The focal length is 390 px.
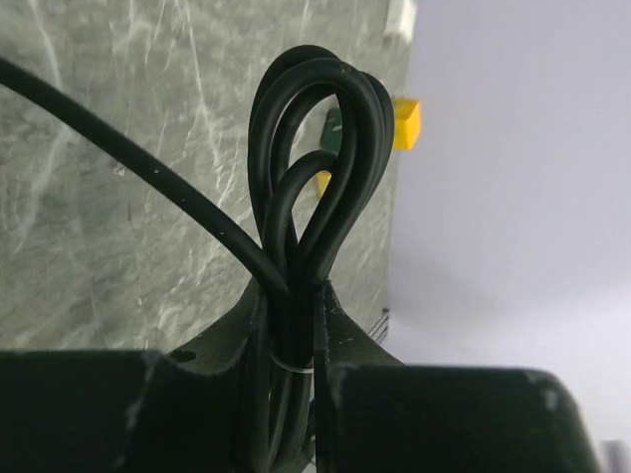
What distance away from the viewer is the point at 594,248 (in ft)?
2.18

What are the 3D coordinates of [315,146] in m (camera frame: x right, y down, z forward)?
(0.001, -0.112, 0.487)

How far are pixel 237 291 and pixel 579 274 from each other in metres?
0.62

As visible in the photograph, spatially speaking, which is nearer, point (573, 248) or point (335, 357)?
point (335, 357)

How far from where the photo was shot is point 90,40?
0.23m

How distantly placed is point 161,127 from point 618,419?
2.949 ft

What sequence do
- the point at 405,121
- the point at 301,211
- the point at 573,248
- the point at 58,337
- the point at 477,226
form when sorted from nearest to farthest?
the point at 58,337
the point at 301,211
the point at 405,121
the point at 573,248
the point at 477,226

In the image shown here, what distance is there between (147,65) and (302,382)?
0.805ft

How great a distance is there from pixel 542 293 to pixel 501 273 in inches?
3.14

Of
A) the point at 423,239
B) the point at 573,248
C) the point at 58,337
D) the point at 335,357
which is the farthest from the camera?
the point at 423,239

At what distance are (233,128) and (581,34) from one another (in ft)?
1.93

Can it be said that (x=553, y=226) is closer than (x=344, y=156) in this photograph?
No

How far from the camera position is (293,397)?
0.419ft

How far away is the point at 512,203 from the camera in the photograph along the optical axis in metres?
0.71

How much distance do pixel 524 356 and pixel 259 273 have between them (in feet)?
2.70

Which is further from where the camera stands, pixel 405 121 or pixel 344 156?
pixel 405 121

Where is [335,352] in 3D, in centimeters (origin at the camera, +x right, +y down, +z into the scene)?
(0.4, 2.3, 7.9)

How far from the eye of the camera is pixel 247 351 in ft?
0.26

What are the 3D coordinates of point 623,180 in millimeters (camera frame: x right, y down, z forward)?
(493, -90, 618)

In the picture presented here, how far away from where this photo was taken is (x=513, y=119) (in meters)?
0.68

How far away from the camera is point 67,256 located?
24.6cm

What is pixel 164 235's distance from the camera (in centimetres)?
31.0

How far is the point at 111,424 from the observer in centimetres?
3.2
